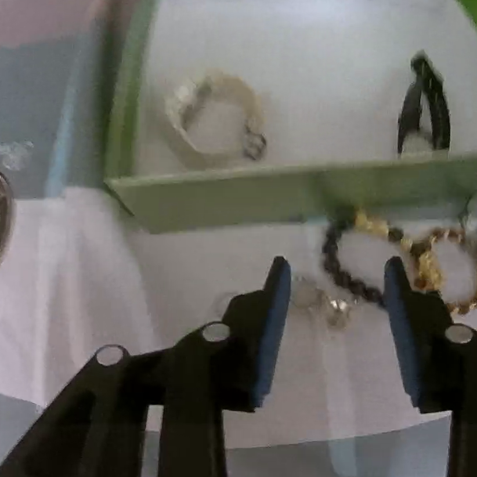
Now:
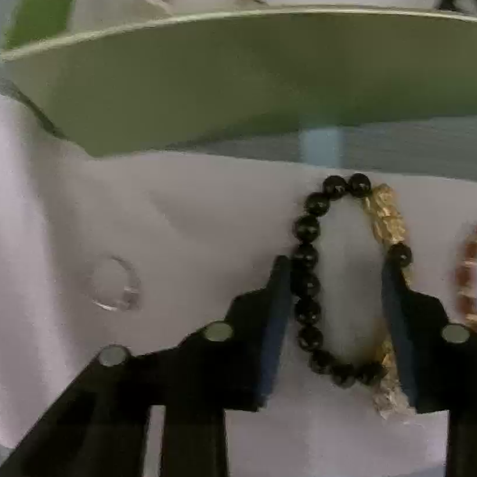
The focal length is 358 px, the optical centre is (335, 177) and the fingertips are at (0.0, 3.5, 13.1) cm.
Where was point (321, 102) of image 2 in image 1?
[317, 204]
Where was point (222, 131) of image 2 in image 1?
[253, 218]
